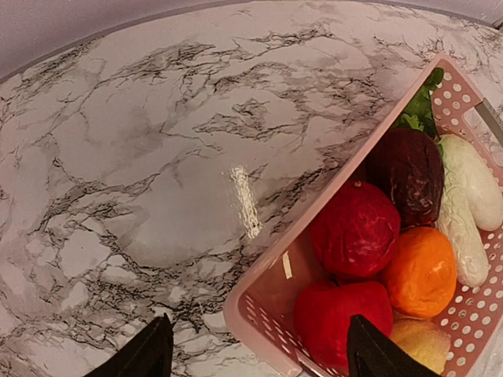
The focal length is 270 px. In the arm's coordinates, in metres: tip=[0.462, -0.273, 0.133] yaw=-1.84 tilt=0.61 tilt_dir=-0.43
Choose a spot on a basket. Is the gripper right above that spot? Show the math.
Basket: at (470, 304)
Where the gripper would land: (249, 302)
Error right in the picture: about 0.222 m
Error up in the picture: about -0.042 m
Picture right, in the arm's axes = (cos(yaw), sin(yaw)) = (cos(-1.84), sin(-1.84)) = (-0.266, -0.964)
Picture up, in the arm's axes = (-sin(yaw), cos(yaw)) = (0.964, -0.266)
Move = error right * picture right + error up * picture up = 0.222 * (-0.266, -0.964) + (-0.042) * (0.964, -0.266) = (-0.100, -0.203) m
Goal = tip + move = (0.462, -0.273) + (-0.100, -0.203) = (0.362, -0.476) m
Length of the move = sqrt((-0.100)^2 + (-0.203)^2) = 0.226 m
Lined up (within 0.02 m)? 0.226 >= 0.02, so no
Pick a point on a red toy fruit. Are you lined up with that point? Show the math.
Red toy fruit: at (355, 231)
Where the gripper would land: (249, 302)
Error right in the picture: about 0.068 m
Error up in the picture: about 0.040 m
Picture right, in the arm's axes = (cos(yaw), sin(yaw)) = (cos(-1.84), sin(-1.84)) = (-0.266, -0.964)
Picture up, in the arm's axes = (-sin(yaw), cos(yaw)) = (0.964, -0.266)
Move = error right * picture right + error up * picture up = 0.068 * (-0.266, -0.964) + 0.040 * (0.964, -0.266) = (0.020, -0.076) m
Goal = tip + move = (0.462, -0.273) + (0.020, -0.076) = (0.482, -0.349) m
Length of the move = sqrt(0.020^2 + (-0.076)^2) = 0.079 m
Lined up (within 0.02 m)? 0.079 >= 0.02, so no
